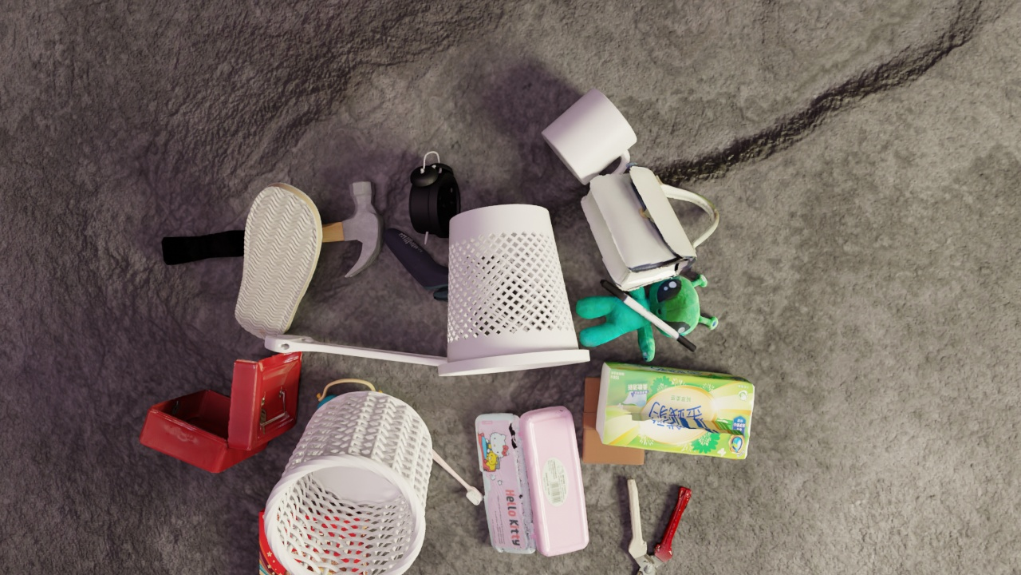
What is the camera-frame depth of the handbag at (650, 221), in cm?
95.9
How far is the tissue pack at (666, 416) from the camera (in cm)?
94.2
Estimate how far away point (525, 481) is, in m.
0.98
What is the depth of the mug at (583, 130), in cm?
98.0
